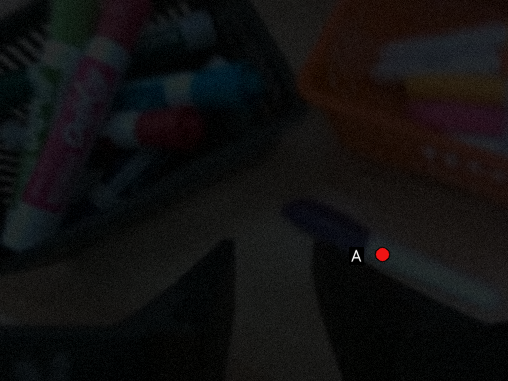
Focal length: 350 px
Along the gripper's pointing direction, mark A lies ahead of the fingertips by 25 millimeters.
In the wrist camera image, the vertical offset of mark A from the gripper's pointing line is 16 millimeters down.
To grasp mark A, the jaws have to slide right.
